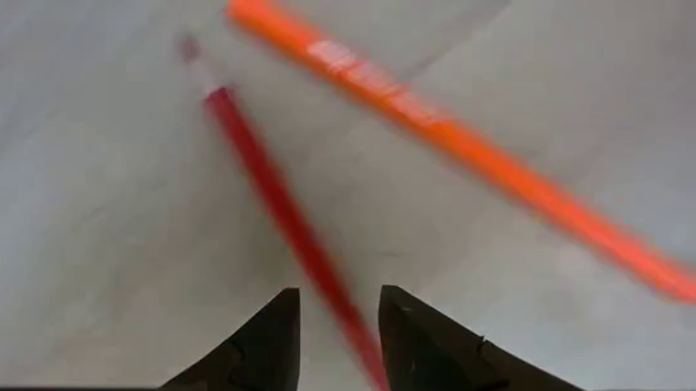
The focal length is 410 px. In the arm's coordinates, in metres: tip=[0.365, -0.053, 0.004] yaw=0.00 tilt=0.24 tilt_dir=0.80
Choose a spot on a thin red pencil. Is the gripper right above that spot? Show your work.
Thin red pencil: at (288, 228)
Going straight down, the gripper lands at: (320, 292)
Gap right in the image ≈ -0.010 m
Gap up in the image ≈ 0.020 m
Image right, in the arm's axes = (cos(yaw), sin(yaw)) = (cos(0.00), sin(0.00)) = (1.000, 0.000)
Image up, in the arm's axes = (-sin(yaw), cos(yaw)) = (0.000, 1.000)
Move = gap right × image right + gap up × image up = -0.010 × (1.000, 0.000) + 0.020 × (0.000, 1.000) = (-0.010, 0.020) m
Target = tip + move = (0.365, -0.053) + (-0.010, 0.020) = (0.355, -0.033) m
Distance to move = √((-0.010)² + 0.020²) = 0.022 m
Lined up (within 0.02 m)? 0.022 ≥ 0.02, so no
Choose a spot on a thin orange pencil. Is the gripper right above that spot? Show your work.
Thin orange pencil: at (457, 140)
Going straight down, the gripper lands at: (320, 292)
Gap right in the image ≈ 0.038 m
Gap up in the image ≈ 0.044 m
Image right, in the arm's axes = (cos(yaw), sin(yaw)) = (cos(0.00), sin(0.00)) = (1.000, 0.000)
Image up, in the arm's axes = (-sin(yaw), cos(yaw)) = (0.000, 1.000)
Move = gap right × image right + gap up × image up = 0.038 × (1.000, 0.000) + 0.044 × (0.000, 1.000) = (0.038, 0.044) m
Target = tip + move = (0.365, -0.053) + (0.038, 0.044) = (0.403, -0.009) m
Distance to move = √(0.038² + 0.044²) = 0.058 m
Lined up (within 0.02 m)? 0.058 ≥ 0.02, so no
